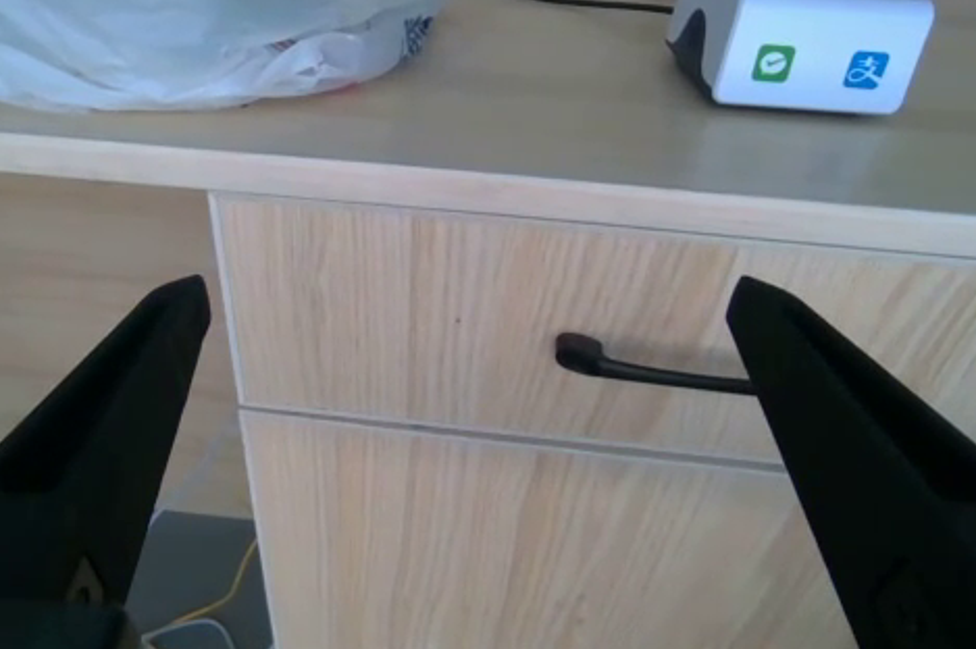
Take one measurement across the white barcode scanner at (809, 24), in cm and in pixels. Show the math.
Real span ≈ 12.9 cm
Endpoints: (672, 15), (929, 32)
Span in the image = √((929 - 672)² + (32 - 15)²) = 258 px
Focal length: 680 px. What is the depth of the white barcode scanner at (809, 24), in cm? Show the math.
Distance = focal length × real span / span in the image = 680 × 12.9 / 258 = 34.0 cm
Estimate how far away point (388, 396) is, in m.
0.369
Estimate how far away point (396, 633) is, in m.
0.513
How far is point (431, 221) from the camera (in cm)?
29.5
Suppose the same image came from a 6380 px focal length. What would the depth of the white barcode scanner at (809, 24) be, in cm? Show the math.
Distance = focal length × real span / span in the image = 6380 × 12.9 / 258 = 319.0 cm
